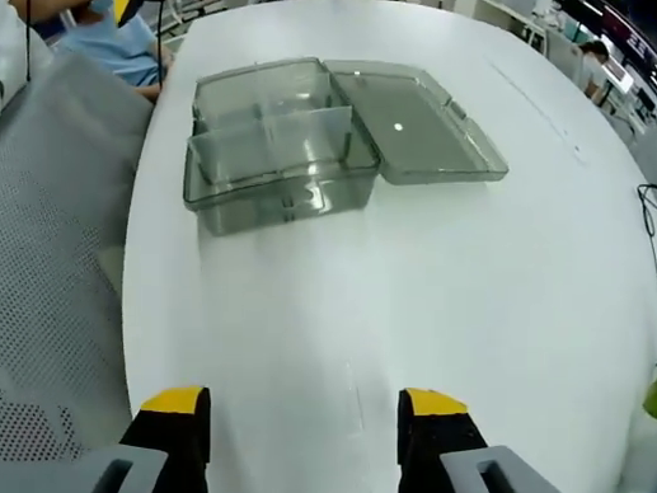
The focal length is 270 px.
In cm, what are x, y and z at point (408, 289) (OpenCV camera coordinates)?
(5.1, 2.6, 16.4)

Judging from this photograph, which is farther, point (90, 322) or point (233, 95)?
point (233, 95)

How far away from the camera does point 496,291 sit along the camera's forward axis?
0.164 m

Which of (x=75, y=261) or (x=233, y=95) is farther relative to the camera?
(x=233, y=95)

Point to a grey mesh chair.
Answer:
(13, 280)

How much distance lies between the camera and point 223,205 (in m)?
0.139

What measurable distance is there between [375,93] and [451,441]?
254 mm

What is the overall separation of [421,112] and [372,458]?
0.266 metres

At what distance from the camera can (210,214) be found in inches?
5.67

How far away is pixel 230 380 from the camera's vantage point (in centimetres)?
13.4

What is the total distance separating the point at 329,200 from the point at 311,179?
0.027 meters

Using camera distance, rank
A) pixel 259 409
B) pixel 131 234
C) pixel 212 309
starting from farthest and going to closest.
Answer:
pixel 131 234
pixel 212 309
pixel 259 409

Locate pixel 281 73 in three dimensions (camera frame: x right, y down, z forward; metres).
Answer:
(-0.040, -0.168, 0.216)

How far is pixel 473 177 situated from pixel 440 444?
17.3 cm

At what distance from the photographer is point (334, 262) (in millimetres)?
170

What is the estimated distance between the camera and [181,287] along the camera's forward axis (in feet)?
0.519

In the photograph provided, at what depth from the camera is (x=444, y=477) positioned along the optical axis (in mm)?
45

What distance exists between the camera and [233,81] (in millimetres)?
209
